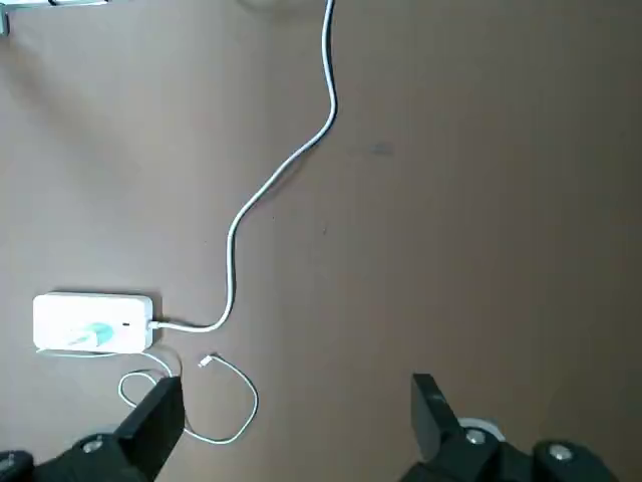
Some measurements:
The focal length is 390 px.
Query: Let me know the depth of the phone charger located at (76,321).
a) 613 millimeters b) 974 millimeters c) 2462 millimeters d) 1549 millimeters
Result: a
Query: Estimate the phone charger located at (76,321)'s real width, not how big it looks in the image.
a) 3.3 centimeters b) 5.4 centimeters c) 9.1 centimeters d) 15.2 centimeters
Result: c
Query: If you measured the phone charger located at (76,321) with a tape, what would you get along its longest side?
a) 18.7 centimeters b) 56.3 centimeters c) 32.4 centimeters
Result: a
